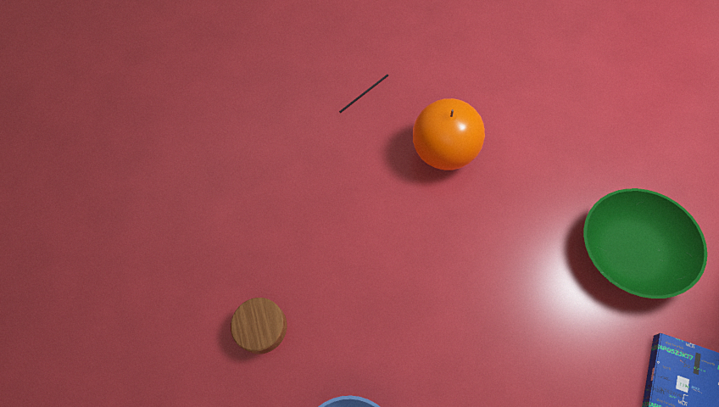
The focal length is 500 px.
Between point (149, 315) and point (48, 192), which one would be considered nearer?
point (149, 315)

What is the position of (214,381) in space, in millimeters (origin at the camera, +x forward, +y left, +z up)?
(511, 148, -181)

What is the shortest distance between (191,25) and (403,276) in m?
0.47

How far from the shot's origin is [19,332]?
54.5cm

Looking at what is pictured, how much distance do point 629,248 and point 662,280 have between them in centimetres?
4.3

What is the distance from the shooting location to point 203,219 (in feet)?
1.93

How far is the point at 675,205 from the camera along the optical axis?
52.4 cm

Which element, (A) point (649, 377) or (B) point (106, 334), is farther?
(B) point (106, 334)

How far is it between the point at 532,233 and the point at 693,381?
19.8 cm

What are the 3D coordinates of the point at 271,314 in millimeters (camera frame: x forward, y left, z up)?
(514, 90, -113)

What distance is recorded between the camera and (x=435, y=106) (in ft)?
1.80

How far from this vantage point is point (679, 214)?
1.718 feet

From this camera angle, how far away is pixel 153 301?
0.55m

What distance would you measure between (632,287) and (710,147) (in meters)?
0.21

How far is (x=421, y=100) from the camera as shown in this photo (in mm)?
635

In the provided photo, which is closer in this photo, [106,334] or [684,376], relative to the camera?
[684,376]

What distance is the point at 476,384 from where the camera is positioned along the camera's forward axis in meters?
0.49
